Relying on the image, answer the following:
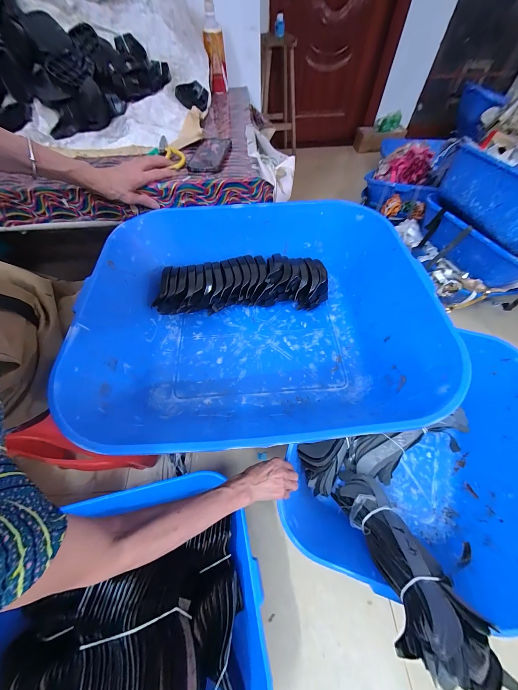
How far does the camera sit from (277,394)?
0.474 metres

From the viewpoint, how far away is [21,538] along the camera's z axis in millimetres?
202

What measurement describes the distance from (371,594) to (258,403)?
27.41 inches

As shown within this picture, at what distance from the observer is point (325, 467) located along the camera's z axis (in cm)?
56.0

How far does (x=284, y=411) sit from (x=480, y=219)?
1259mm

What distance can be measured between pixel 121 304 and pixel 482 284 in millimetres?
1432

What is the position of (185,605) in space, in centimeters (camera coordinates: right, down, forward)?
(-15.6, 55.5, 49.1)

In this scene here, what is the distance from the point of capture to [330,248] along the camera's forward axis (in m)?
0.600

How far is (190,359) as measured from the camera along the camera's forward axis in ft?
1.728

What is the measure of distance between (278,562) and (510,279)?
1416mm

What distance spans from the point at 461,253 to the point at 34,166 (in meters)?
1.528

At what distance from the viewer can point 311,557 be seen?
0.476 m

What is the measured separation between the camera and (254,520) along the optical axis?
0.766 m

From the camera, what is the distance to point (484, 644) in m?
0.325

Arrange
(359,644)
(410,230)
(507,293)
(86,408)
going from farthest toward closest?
(410,230) > (507,293) > (359,644) > (86,408)

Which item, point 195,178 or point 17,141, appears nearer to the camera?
point 17,141

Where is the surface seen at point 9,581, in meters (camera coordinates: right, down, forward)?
(-0.208, 0.198, 0.192)

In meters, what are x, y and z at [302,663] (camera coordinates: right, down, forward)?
(0.114, 0.824, 0.595)

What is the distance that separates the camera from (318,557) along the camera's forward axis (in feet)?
1.564

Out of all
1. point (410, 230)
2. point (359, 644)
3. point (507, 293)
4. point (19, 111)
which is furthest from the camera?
point (410, 230)

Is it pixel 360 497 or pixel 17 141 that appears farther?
pixel 360 497

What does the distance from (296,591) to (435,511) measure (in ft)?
1.455

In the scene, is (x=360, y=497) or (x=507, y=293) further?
(x=507, y=293)
